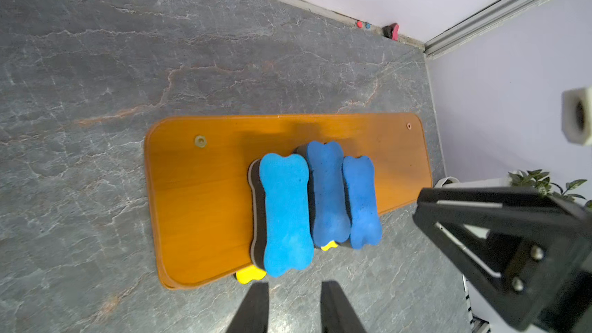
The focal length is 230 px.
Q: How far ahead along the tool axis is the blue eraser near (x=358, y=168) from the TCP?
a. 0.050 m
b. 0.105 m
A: b
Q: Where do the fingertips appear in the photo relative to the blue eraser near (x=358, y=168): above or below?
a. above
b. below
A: b
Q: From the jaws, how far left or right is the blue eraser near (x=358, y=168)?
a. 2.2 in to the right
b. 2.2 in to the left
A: a
